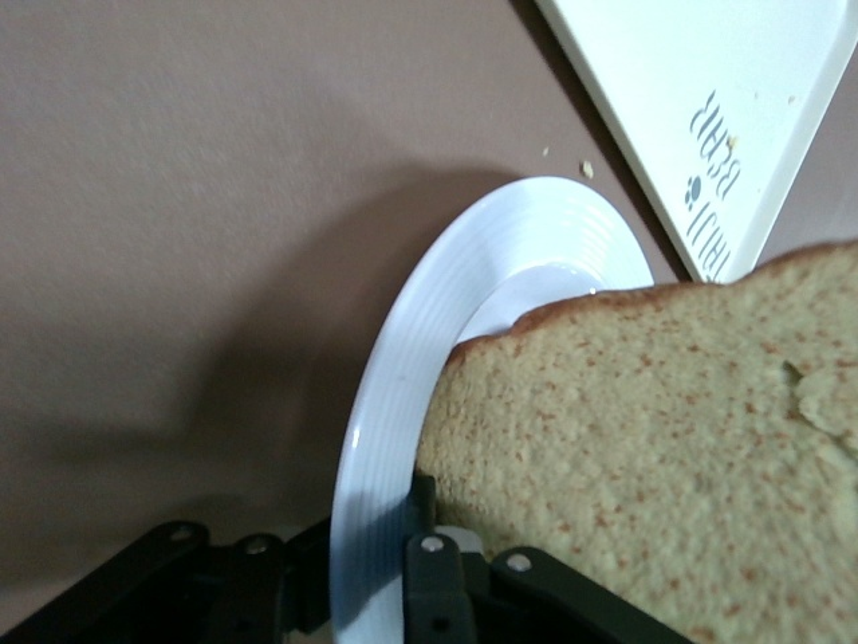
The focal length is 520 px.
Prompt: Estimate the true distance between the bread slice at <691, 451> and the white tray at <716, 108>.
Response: 25.4 cm.

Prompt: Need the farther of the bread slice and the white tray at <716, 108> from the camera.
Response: The white tray.

